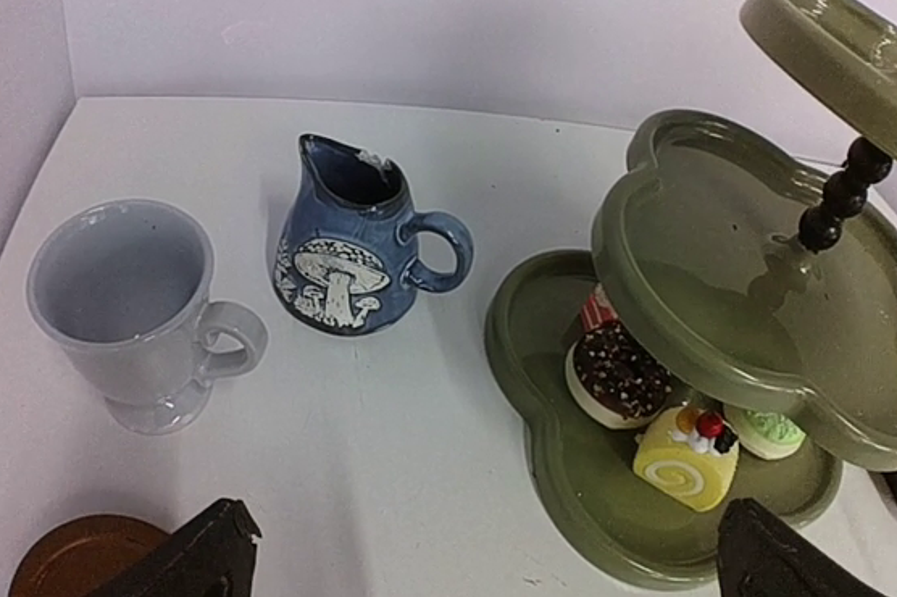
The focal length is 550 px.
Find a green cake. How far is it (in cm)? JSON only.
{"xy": [771, 431], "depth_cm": 31.0}
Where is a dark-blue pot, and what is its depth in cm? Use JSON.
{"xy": [347, 257], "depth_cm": 28.9}
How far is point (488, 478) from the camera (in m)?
0.28
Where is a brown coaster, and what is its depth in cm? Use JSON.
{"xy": [70, 588], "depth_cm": 16.2}
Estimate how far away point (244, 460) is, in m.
0.25
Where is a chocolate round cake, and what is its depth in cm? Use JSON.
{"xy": [618, 376], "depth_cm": 31.6}
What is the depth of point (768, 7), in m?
0.16
